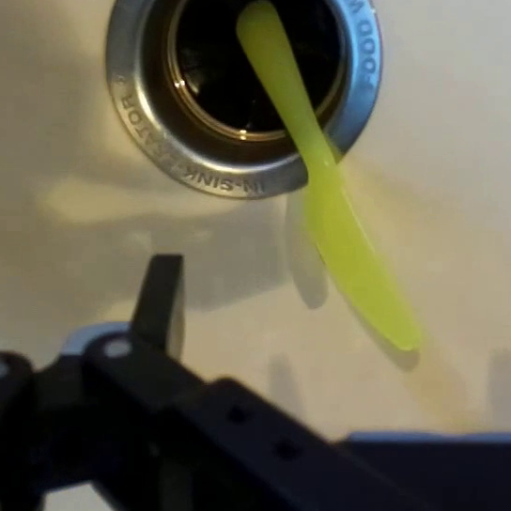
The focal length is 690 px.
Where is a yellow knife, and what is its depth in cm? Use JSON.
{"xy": [349, 246], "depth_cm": 27.1}
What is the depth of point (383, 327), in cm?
25.4
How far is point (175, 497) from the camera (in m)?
0.097
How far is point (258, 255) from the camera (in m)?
0.306
